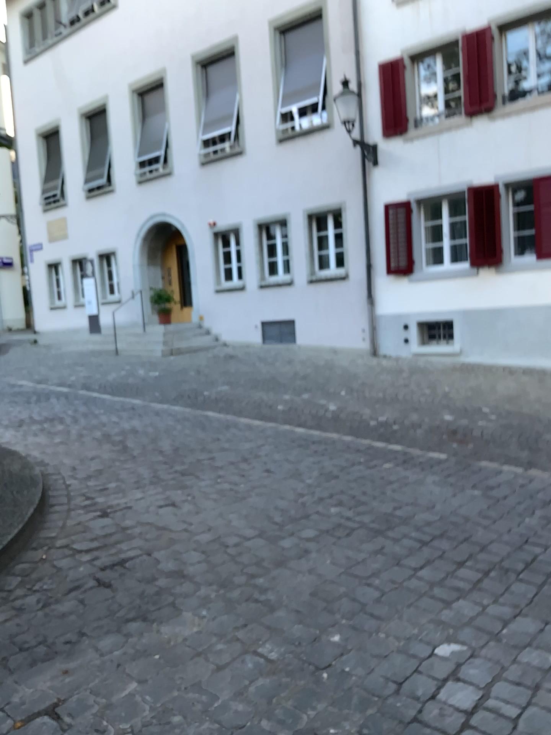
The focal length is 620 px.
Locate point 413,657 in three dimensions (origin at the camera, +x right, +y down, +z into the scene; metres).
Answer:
(0.51, 1.09, 2.27)

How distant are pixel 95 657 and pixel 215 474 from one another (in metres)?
2.47

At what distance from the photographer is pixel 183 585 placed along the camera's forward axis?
2.79m

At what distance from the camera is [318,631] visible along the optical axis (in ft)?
7.97

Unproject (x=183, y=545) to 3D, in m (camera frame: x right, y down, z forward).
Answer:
(-0.48, 0.98, 3.25)

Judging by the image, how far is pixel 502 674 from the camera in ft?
7.15

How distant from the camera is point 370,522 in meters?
3.67

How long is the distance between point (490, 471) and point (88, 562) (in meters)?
3.16

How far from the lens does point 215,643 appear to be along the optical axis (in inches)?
91.7

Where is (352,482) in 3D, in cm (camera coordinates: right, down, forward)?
(58, 90, 455)

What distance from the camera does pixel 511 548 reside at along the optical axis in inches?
130

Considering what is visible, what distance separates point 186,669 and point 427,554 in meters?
1.51

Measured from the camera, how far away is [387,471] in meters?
4.89

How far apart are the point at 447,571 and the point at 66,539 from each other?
77.3 inches

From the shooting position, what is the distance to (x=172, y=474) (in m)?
4.65

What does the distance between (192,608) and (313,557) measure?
781 millimetres

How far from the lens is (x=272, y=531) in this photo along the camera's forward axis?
350 centimetres
